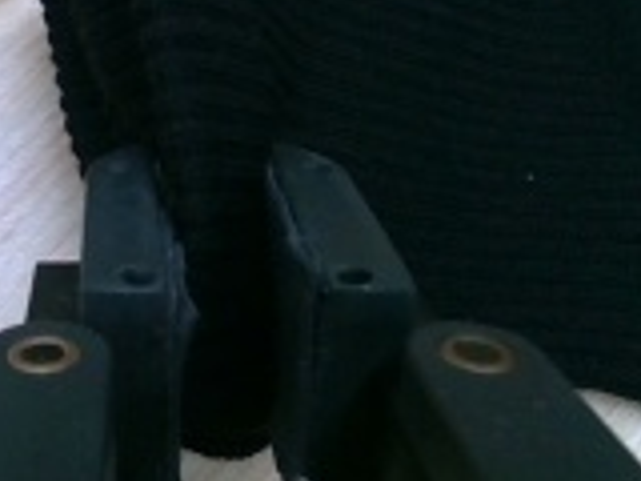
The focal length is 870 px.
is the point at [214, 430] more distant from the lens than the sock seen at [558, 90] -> no
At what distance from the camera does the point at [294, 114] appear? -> 11.8cm
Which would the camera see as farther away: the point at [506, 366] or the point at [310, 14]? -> the point at [310, 14]
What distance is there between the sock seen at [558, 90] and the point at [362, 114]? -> 4.0cm
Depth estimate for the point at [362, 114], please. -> 12.8cm
